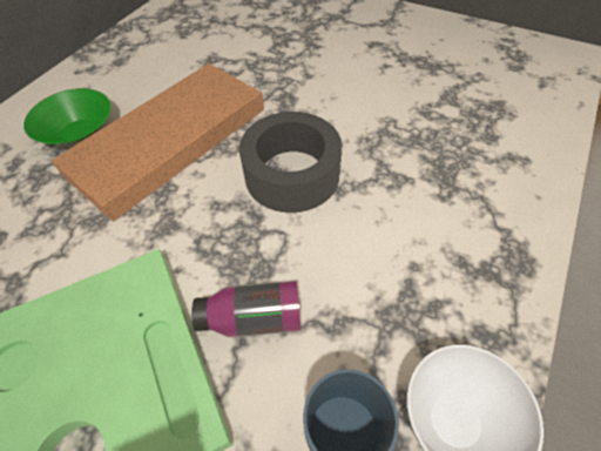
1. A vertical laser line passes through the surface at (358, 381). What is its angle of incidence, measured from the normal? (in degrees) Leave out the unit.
89
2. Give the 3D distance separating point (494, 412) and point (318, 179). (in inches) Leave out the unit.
10.0
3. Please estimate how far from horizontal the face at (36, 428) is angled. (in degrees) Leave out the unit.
0
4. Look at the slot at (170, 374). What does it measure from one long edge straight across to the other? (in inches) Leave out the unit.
0.9
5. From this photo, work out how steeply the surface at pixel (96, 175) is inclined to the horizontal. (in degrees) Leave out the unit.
0
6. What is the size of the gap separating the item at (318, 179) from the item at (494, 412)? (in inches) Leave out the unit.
7.7
